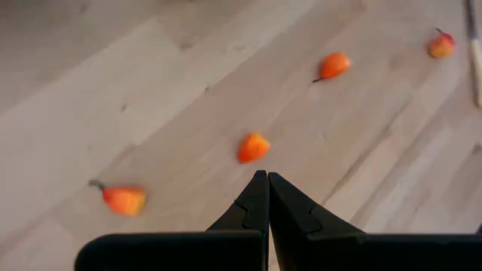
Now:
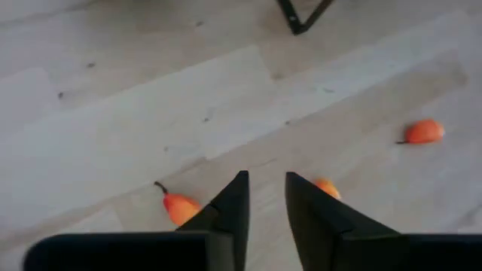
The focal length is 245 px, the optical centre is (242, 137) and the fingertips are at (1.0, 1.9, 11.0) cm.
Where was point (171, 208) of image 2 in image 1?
[112, 201]
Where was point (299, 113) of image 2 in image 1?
[215, 77]
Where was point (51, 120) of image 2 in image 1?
out of view
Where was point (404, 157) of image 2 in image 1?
[321, 94]
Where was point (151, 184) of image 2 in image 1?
[87, 184]
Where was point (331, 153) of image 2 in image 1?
[254, 108]
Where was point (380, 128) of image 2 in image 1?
[295, 72]
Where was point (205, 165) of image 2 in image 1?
[136, 152]
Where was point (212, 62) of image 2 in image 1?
[112, 48]
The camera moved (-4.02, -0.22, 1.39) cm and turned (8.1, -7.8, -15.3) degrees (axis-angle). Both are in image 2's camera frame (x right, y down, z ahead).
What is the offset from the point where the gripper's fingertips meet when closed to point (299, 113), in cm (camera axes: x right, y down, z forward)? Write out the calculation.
In image 1: (215, 77)
Lens distortion: small
Corrected for the turn = (215, 77) rotated by (-8.1, 7.8, 15.3) degrees = (260, 112)
Shift in x = 260 - 299 = -39 px
Pixels from centre = 260 - 242 = 18 px
Depth = (focal length · move right - pixels from centre · move ahead) / shift = (245 · (-4.02) - 18 · 1.39) / (-39) = (-984.9 - 25.02) / (-39) = -1009.92 / (-39) = 25.9 cm
Right of the camera = (x - centre x) · depth / focal length = (299 - 242) · 25.9 / 245 = 6.0 cm
Down from the camera = (y - centre y) · depth / focal length = (113 - 137) · 25.9 / 245 = -2.5 cm
Offset = (right, down, depth) - fingertips = (6.0, -2.5, 25.9) - (1.0, 1.9, 11.0) = (5.0, -4.4, 14.9) cm
Between the fingers? no
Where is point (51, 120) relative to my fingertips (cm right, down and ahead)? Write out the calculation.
In image 1: out of view, so can't triangulate
Estimated depth ≈ 20.9 cm
Right of the camera ≈ -16.6 cm
Down from the camera ≈ -1.5 cm
Offset = (right, down, depth) - fingertips = (-16.6, -1.5, 20.9) - (1.0, 1.9, 11.0) = (-17.6, -3.4, 9.9) cm
Between the fingers? no
